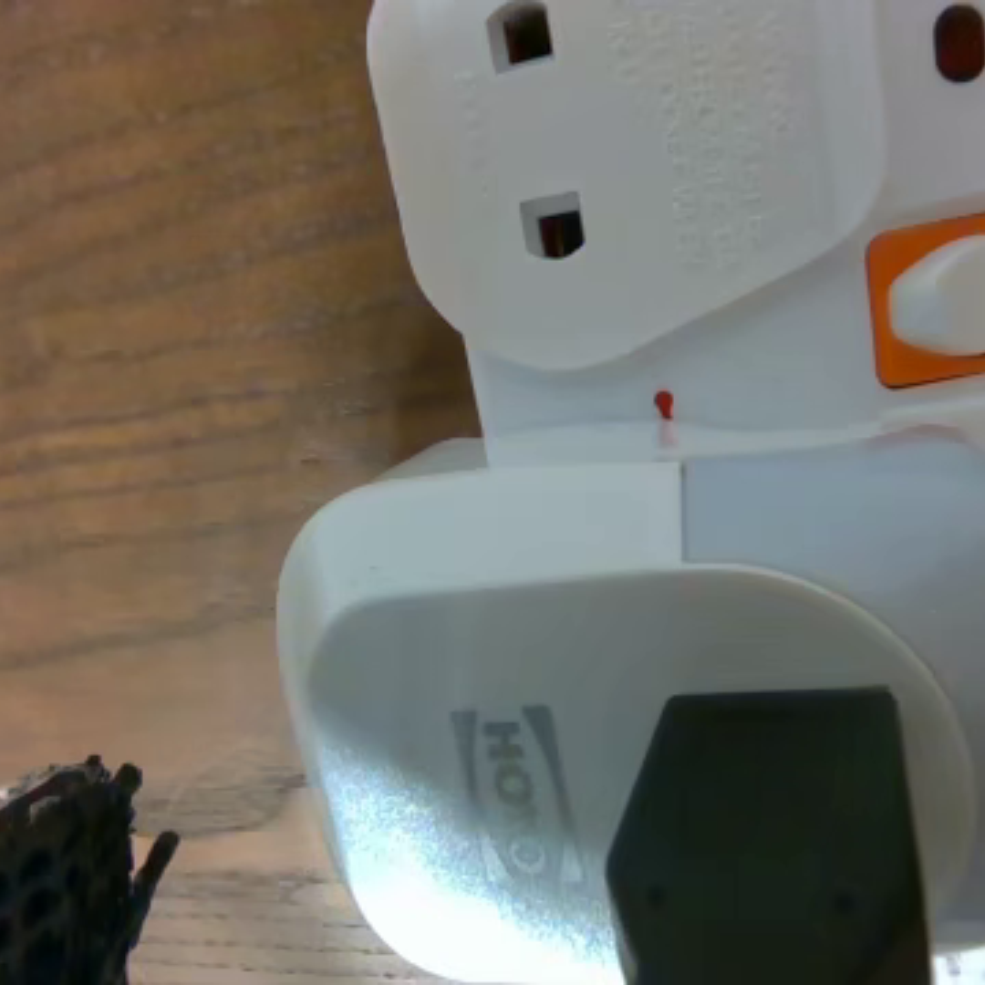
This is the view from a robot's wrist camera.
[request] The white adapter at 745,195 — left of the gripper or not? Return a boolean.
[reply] false
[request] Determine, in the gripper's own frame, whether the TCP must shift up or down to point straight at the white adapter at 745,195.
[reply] up
